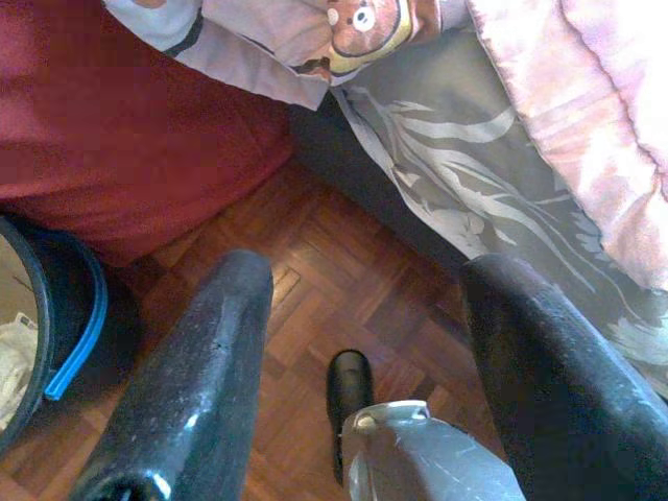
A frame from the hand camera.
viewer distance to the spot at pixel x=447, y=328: 66.2 cm.
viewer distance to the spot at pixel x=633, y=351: 40.0 cm.
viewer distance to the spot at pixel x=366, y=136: 43.9 cm.
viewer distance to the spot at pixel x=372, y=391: 63.0 cm.
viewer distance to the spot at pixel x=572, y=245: 33.8 cm.
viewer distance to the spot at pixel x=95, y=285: 46.1 cm.
